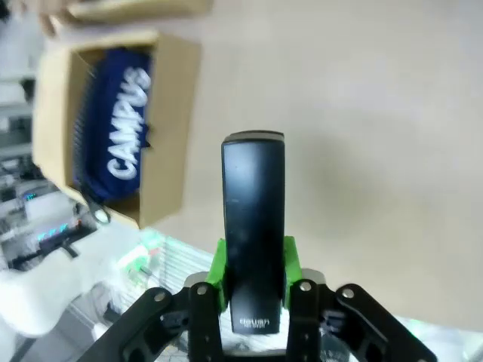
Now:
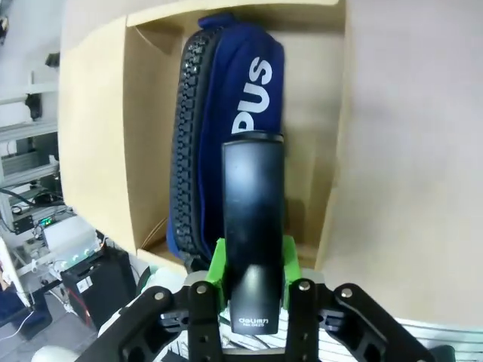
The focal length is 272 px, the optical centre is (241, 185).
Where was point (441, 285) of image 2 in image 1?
hidden
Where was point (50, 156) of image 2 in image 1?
hidden
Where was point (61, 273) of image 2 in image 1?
[37, 244]
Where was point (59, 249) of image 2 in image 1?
[38, 221]
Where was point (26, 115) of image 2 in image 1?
[20, 94]
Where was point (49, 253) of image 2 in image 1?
[28, 224]
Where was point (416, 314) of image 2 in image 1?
hidden
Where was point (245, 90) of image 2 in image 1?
[125, 94]
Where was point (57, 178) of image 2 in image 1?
hidden
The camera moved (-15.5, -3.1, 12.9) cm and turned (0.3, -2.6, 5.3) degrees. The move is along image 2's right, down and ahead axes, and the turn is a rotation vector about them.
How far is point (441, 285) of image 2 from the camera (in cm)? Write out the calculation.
In image 1: hidden, so can't triangulate
Estimated depth ≈ 22.6 cm
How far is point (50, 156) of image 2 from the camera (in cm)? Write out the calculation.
In image 1: hidden, so can't triangulate
Estimated depth ≈ 155.2 cm
